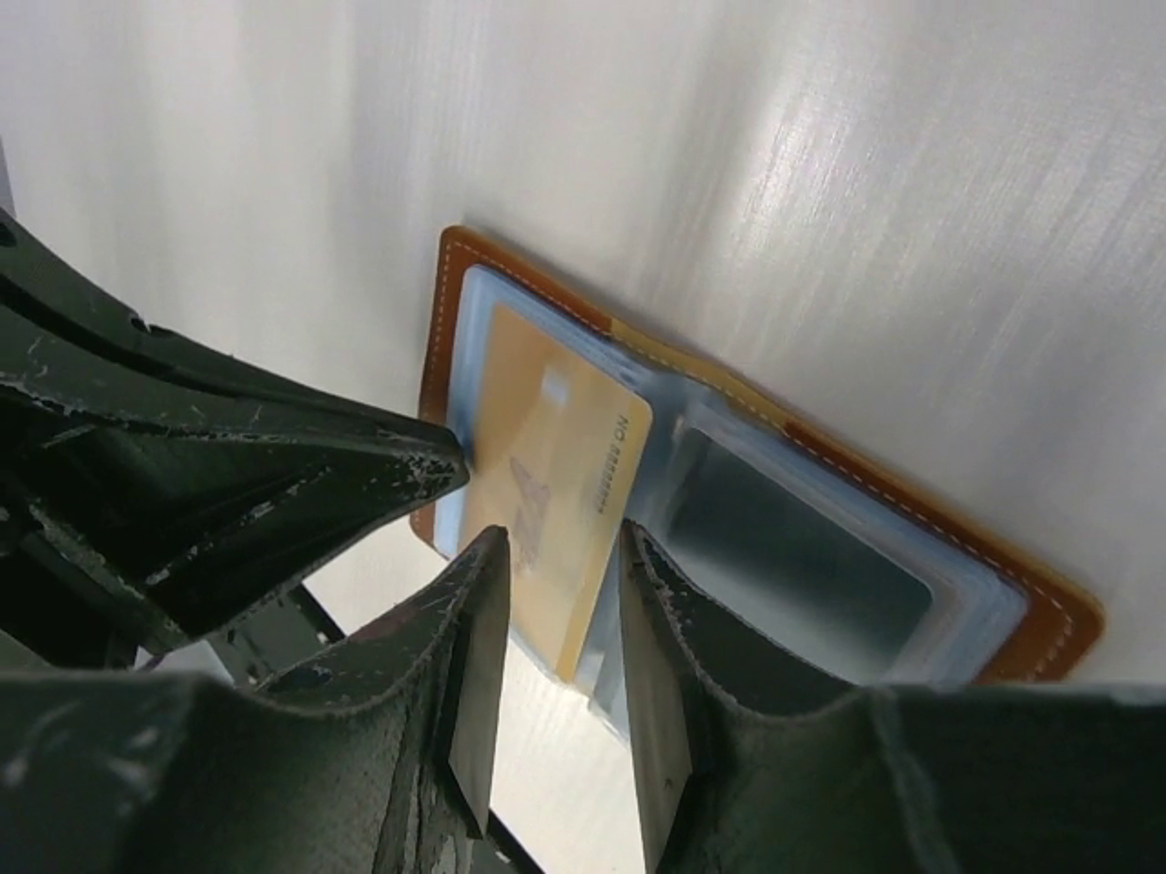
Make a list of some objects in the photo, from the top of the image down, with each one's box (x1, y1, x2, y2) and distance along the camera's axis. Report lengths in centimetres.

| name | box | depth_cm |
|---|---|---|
| brown leather wallet | [419, 228, 1104, 683] | 11.0 |
| tan card | [459, 306, 652, 683] | 16.8 |

